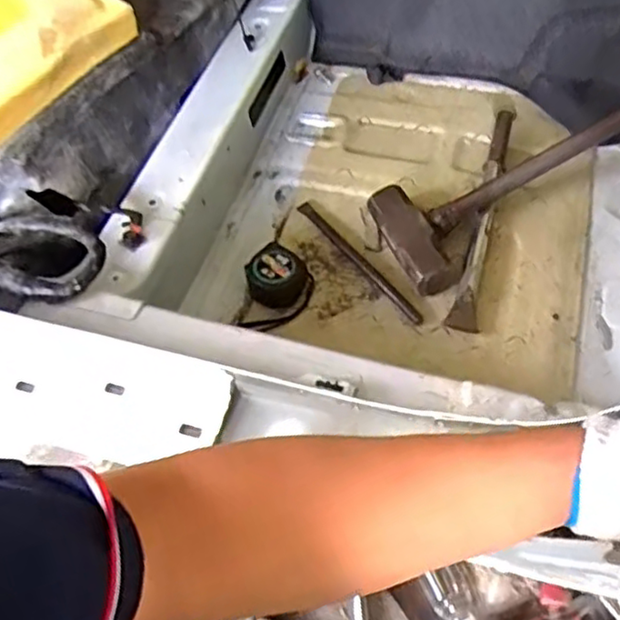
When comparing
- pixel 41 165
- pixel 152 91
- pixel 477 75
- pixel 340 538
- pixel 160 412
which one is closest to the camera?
pixel 340 538

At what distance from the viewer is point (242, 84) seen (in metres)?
0.838

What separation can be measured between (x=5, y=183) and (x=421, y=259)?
435 mm

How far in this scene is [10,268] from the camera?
0.643m

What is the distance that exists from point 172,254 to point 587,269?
1.490 ft

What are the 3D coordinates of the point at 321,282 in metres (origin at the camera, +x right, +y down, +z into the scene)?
(0.014, -0.033, 0.776)

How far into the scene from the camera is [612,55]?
767 millimetres

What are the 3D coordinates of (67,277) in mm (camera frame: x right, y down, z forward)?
(-229, -32, 654)

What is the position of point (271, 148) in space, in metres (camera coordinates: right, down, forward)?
(-0.052, -0.218, 0.892)

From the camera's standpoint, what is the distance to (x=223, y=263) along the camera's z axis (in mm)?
776

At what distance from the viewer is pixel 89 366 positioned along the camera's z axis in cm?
59.1

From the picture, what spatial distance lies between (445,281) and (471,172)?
0.529 feet

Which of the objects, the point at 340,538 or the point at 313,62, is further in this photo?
the point at 313,62

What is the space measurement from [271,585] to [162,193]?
0.485m

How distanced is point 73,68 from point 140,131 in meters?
0.124

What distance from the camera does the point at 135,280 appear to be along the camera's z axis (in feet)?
2.199

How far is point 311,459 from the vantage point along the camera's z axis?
37.7cm

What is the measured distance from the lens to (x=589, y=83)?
78.5 centimetres

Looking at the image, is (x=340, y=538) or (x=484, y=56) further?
(x=484, y=56)

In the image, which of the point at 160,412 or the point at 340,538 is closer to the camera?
the point at 340,538

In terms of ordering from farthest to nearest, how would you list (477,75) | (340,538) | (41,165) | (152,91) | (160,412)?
(477,75)
(152,91)
(41,165)
(160,412)
(340,538)

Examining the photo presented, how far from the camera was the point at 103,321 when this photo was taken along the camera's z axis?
2.073 ft

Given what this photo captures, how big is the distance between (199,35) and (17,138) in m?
0.267
